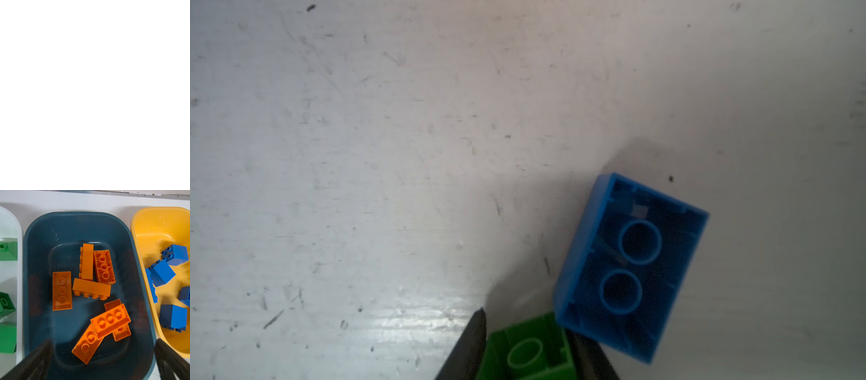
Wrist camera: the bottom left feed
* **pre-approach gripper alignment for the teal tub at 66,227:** left by 6.1 cm, then up by 8.4 cm
